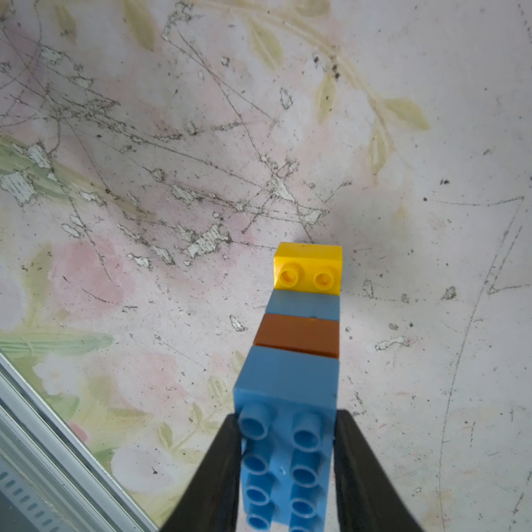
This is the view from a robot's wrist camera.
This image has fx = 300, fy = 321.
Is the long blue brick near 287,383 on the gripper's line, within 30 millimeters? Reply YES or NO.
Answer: YES.
